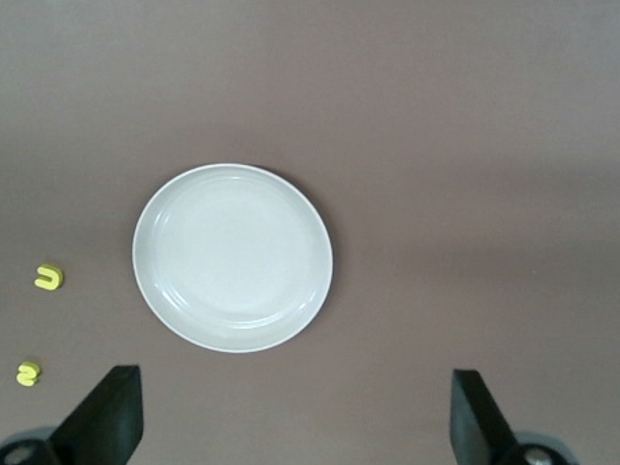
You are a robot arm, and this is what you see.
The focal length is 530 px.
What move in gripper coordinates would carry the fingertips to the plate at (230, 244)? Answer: 93 mm left, 40 mm down and 373 mm forward
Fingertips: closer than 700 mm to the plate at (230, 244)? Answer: yes
